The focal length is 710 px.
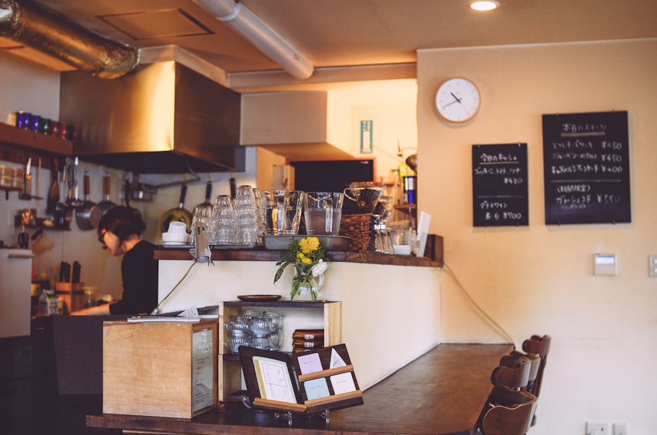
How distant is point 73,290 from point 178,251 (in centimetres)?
261

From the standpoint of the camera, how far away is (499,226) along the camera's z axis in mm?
4285

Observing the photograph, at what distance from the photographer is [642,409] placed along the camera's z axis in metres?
4.11

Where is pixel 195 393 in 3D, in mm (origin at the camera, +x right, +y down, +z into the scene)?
(-371, 491, 1982)

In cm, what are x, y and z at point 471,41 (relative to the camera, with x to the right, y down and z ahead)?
(86, -106, 427)

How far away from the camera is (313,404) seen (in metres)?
1.83

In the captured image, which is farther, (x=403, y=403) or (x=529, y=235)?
(x=529, y=235)

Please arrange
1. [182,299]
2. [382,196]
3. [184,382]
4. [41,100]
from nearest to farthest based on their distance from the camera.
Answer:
[184,382], [182,299], [382,196], [41,100]

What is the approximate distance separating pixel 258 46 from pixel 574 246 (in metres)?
2.20

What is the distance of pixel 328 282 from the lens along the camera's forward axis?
217 cm

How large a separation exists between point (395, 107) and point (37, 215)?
9.62ft

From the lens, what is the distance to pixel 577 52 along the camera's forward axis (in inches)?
168

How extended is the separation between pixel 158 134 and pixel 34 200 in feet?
3.01

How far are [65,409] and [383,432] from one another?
5.22 feet

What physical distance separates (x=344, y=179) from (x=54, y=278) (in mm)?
2414

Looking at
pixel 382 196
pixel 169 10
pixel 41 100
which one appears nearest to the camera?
pixel 382 196

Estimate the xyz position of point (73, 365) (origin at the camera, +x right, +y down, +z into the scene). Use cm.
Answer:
(-104, 60, 291)

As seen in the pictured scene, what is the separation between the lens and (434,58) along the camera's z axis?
444cm

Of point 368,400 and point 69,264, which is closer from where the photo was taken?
point 368,400

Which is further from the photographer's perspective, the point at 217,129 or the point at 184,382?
the point at 217,129

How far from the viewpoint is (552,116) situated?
4250mm

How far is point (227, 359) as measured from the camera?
6.83 feet

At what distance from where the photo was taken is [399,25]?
4.00 metres
